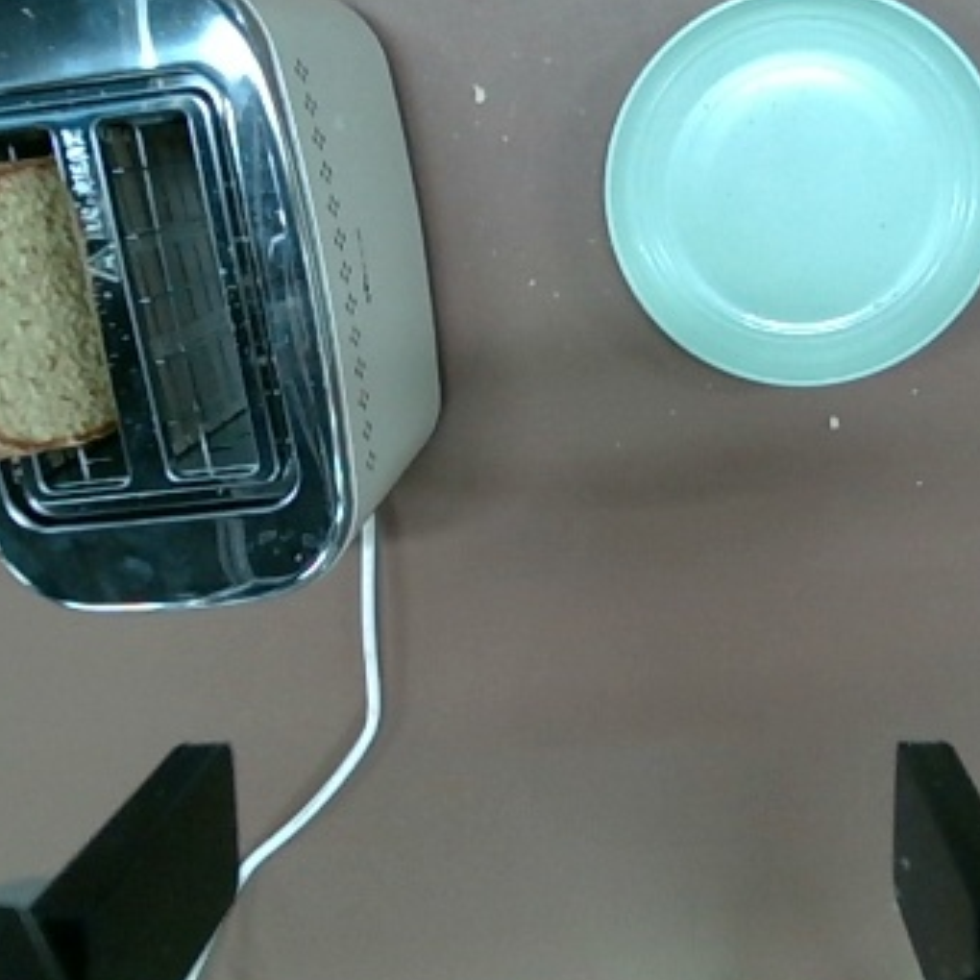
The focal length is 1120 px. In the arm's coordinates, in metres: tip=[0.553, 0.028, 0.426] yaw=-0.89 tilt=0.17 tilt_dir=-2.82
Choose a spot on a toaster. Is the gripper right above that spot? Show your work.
Toaster: at (217, 116)
Going straight down, the gripper lands at: (670, 259)
Offset right in the image ≈ -0.155 m
Offset up in the image ≈ 0.085 m
Image right, in the arm's axes = (cos(yaw), sin(yaw)) = (cos(-0.89), sin(-0.89)) = (0.629, -0.777)
Image up, in the arm's axes = (-sin(yaw), cos(yaw)) = (0.777, 0.629)
Move = offset right · image right + offset up · image up = -0.155 · (0.629, -0.777) + 0.085 · (0.777, 0.629) = (-0.031, 0.174) m
New position = tip + move = (0.553, 0.028) + (-0.031, 0.174) = (0.522, 0.202) m
Length of the move = √((-0.031)² + 0.174²) = 0.177 m
Lined up (within 0.02 m)? 0.177 ≥ 0.02, so no
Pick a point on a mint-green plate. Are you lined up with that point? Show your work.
Mint-green plate: at (808, 159)
Going straight down, the gripper lands at: (670, 259)
Offset right in the image ≈ 0.071 m
Offset up in the image ≈ 0.049 m
Image right, in the arm's axes = (cos(yaw), sin(yaw)) = (cos(-0.89), sin(-0.89)) = (0.629, -0.777)
Image up, in the arm's axes = (-sin(yaw), cos(yaw)) = (0.777, 0.629)
Move = offset right · image right + offset up · image up = 0.071 · (0.629, -0.777) + 0.049 · (0.777, 0.629) = (0.083, -0.024) m
New position = tip + move = (0.553, 0.028) + (0.083, -0.024) = (0.636, 0.004) m
Length of the move = √(0.083² + (-0.024)²) = 0.086 m
Lined up (within 0.02 m)? 0.086 ≥ 0.02, so no
